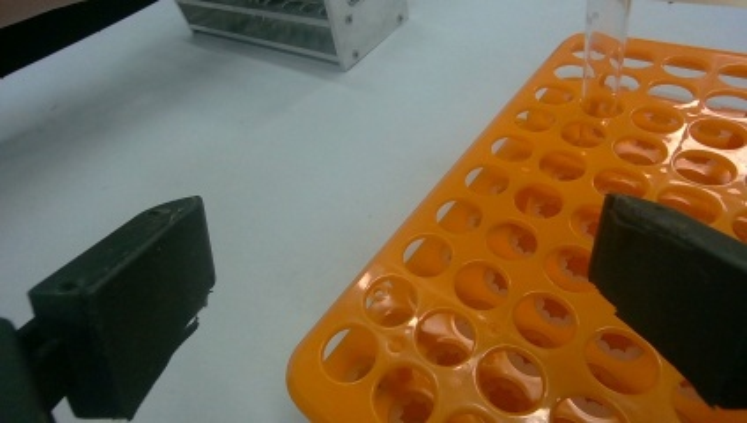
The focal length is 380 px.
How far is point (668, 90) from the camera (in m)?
0.18
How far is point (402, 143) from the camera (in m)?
0.26
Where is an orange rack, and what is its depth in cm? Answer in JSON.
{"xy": [471, 332], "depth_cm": 12.4}
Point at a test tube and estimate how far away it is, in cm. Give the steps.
Position in the image: (598, 59)
Opposite edges: (585, 56), (622, 59)
Span in pixels = sqrt((622 - 585)**2 + (59 - 56)**2) = 37 px
Physical span ~ 1.5 cm
Distance = focal length * physical span / span in pixels = 380 * 1.5 / 37 = 15.4 cm
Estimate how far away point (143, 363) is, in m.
0.06
